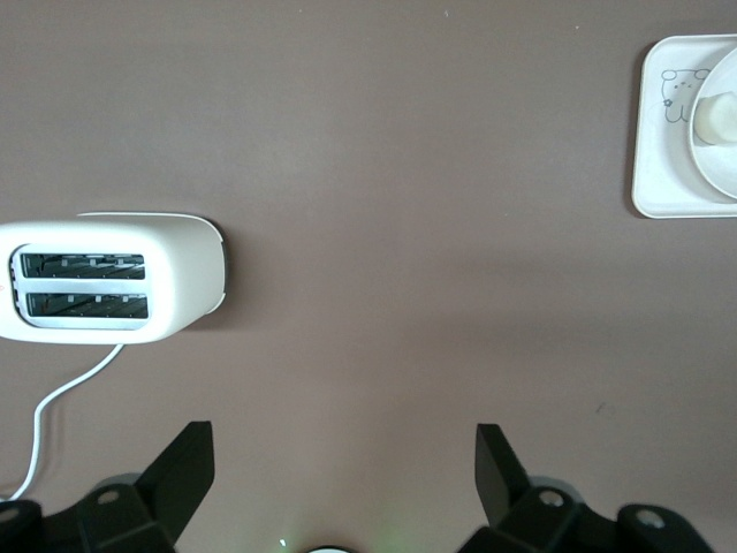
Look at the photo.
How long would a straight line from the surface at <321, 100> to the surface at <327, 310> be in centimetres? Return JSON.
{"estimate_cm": 27.5}

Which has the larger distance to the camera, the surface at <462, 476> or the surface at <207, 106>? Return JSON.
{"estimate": "surface at <462, 476>"}

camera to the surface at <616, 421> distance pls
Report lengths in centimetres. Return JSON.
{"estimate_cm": 64.3}

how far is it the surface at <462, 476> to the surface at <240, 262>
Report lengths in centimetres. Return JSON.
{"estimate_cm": 44.8}

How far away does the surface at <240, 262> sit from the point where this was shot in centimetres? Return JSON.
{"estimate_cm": 60.5}

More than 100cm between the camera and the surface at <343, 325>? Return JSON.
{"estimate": false}

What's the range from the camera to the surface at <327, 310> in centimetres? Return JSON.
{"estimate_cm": 61.7}

